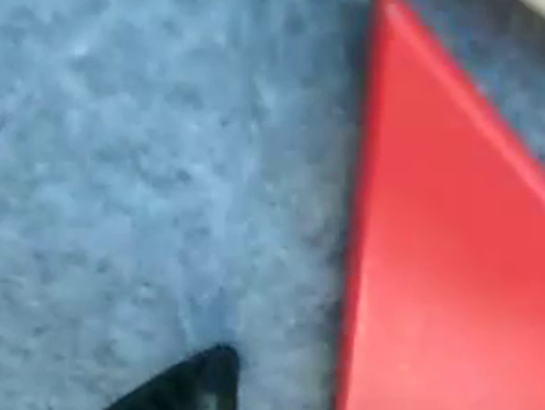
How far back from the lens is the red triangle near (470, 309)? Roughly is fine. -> 10cm.
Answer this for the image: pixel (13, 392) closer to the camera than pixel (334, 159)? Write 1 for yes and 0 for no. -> 0
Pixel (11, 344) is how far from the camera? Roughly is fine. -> 12cm.
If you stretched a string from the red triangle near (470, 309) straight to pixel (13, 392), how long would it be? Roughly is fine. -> 7cm.
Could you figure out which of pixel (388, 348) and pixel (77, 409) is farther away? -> Pixel (77, 409).
